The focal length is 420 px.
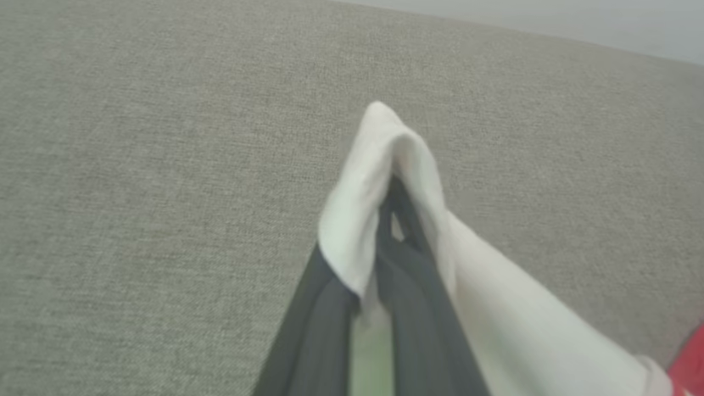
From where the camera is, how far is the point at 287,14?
30.4cm

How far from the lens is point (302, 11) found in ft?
1.023

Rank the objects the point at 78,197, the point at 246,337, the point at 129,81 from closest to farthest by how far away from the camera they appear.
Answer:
the point at 246,337, the point at 78,197, the point at 129,81

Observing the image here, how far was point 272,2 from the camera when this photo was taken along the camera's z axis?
318mm

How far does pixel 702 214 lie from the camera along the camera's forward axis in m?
0.207

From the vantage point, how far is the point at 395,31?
1.001ft

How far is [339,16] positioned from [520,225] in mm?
216

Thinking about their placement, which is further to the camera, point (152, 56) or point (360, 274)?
point (152, 56)

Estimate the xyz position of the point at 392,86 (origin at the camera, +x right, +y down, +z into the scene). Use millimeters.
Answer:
(25, -69, 250)

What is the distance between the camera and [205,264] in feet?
0.530

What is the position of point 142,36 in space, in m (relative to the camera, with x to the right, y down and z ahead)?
(-0.132, -0.102, 0.261)

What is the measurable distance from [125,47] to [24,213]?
12.5cm

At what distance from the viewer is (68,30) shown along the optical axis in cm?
25.7

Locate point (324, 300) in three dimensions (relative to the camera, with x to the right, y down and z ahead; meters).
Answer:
(-0.004, 0.016, 0.067)

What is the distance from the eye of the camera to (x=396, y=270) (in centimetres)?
7.3

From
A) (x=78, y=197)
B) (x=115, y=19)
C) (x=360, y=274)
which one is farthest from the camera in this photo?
(x=115, y=19)

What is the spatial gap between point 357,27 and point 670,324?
0.263 meters

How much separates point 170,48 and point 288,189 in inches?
5.37

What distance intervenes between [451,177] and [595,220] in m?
0.074

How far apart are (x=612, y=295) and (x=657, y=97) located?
21.1 cm

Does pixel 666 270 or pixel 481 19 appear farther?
pixel 481 19

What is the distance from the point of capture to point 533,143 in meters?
0.229

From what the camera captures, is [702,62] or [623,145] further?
[702,62]
